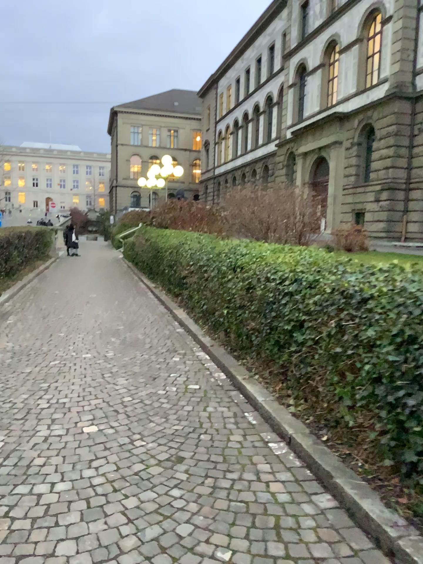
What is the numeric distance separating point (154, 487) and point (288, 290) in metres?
2.22

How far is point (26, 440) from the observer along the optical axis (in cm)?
323

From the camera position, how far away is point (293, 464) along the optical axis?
9.60 ft

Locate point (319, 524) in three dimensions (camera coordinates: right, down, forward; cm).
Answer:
(55, 125, 235)

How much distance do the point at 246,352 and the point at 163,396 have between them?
1174mm

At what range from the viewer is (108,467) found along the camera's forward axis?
2863 mm

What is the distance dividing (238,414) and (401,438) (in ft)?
4.61

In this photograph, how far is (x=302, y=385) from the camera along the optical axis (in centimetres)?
376

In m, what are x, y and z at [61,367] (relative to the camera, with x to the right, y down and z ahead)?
(-1.55, 0.96, 4.84)

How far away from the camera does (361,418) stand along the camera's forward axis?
2947 millimetres

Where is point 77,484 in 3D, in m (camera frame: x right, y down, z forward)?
(-0.76, 1.19, 2.66)

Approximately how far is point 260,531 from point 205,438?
102 cm

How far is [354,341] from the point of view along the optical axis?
3.16 m

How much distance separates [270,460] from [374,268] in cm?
176

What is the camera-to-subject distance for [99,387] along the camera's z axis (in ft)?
14.0

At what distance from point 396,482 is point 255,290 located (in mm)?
2579

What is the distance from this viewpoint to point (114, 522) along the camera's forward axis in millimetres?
2336

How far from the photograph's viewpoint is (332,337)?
3.42 meters
